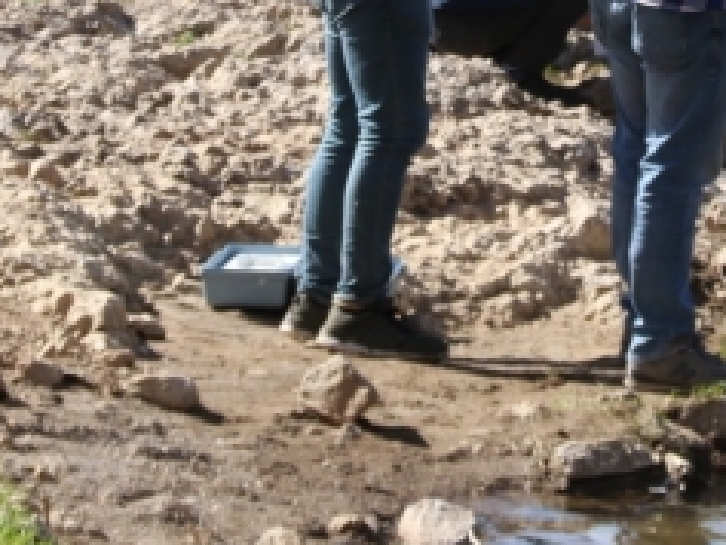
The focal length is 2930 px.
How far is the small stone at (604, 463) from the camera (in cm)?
749.6
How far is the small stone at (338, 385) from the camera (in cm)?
760.2
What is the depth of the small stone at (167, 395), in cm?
746.1
